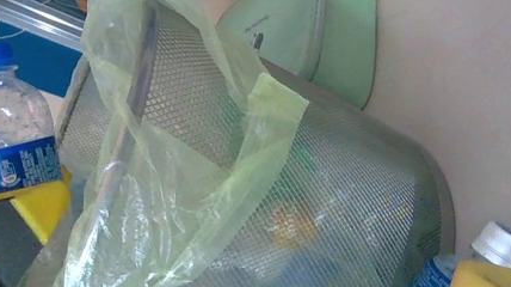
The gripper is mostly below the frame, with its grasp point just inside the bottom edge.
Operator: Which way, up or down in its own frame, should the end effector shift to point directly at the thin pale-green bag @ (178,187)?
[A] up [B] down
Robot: [B]
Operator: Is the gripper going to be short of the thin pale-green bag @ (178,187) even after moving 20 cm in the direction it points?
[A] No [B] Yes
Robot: [A]
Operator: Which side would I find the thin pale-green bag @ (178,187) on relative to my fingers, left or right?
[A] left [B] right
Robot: [A]
